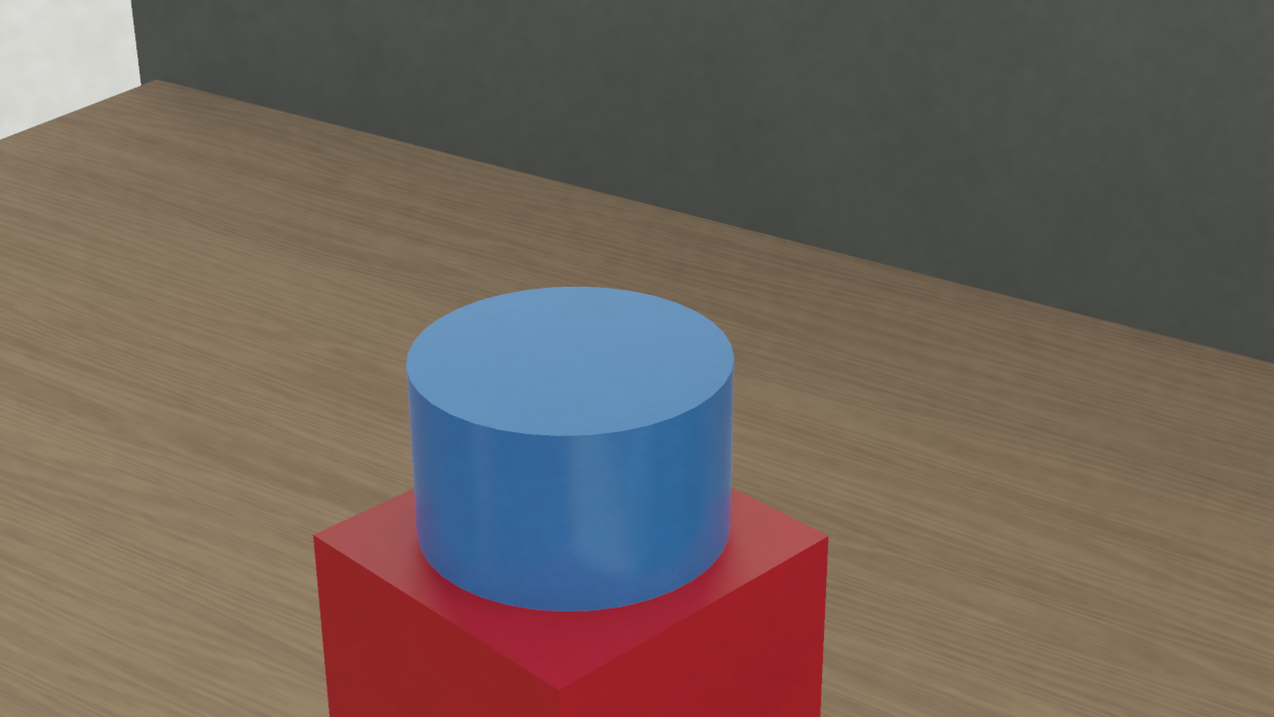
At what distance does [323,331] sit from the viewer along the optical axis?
0.763m

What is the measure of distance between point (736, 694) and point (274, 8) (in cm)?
74.5

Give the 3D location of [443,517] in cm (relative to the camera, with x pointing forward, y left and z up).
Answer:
(24.9, 2.4, -1.9)

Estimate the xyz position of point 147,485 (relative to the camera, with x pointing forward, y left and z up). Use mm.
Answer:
(662, 159, -41)

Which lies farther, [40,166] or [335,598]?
[40,166]

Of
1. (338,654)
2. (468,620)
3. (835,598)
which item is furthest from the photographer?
(835,598)

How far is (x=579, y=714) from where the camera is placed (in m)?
0.237

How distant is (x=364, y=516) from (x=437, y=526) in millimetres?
19

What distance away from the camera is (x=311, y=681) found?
567 mm

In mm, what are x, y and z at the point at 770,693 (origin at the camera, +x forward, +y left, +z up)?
(264, -17, -44)

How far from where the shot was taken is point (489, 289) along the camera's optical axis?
2.608 ft

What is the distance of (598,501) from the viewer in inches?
9.44

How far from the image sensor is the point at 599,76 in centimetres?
85.8

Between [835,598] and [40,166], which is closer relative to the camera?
[835,598]

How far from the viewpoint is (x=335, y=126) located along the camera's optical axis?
955 mm

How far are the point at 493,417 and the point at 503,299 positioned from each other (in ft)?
0.107

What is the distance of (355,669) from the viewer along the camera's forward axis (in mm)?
266

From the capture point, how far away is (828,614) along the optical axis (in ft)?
1.951

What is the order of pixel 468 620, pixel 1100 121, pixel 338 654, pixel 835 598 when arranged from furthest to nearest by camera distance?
pixel 1100 121
pixel 835 598
pixel 338 654
pixel 468 620

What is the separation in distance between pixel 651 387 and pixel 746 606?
31 mm

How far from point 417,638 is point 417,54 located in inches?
26.98

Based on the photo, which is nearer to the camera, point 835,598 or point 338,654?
point 338,654

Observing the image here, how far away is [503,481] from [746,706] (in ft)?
0.156
